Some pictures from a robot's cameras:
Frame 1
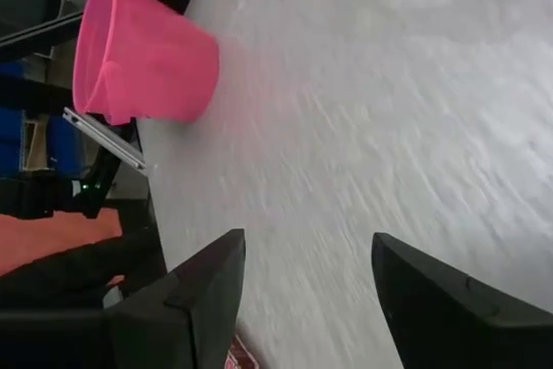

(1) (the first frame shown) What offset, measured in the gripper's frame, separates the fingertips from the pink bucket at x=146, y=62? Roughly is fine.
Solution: Left 5 in, then up 2 in, then forward 9 in
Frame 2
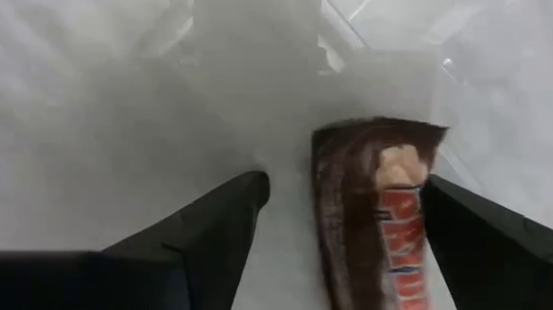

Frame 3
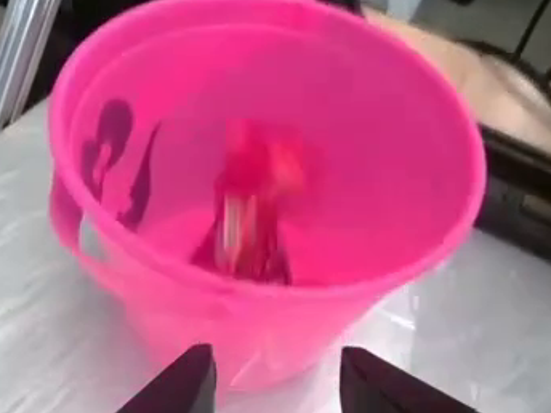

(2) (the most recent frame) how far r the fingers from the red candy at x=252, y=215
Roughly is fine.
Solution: 6 in
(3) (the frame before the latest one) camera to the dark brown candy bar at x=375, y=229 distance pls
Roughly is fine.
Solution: 4 in
